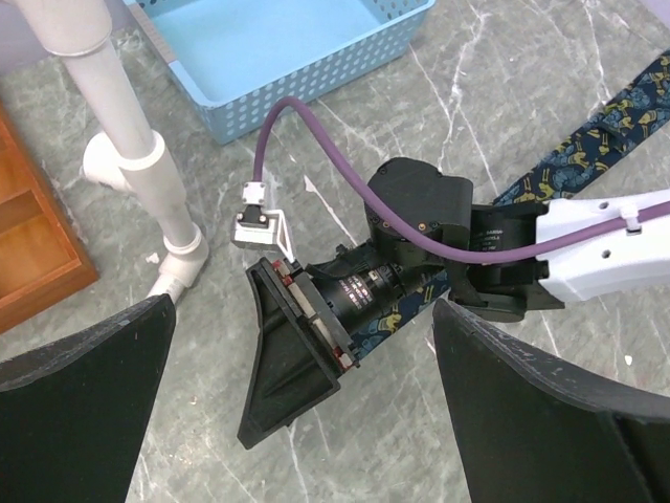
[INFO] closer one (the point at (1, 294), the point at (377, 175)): the point at (377, 175)
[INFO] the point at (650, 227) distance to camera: 0.266 m
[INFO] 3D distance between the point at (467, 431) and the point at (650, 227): 0.222 m
